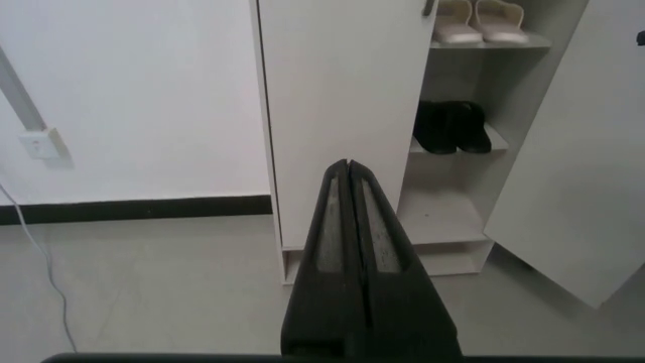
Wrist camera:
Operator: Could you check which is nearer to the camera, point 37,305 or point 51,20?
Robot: point 51,20
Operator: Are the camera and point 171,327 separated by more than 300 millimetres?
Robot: yes
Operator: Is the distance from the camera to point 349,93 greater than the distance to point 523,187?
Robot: no
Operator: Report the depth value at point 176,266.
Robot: 847 millimetres
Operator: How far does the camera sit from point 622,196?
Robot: 514 millimetres
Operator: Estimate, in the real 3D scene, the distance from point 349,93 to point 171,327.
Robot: 637 millimetres
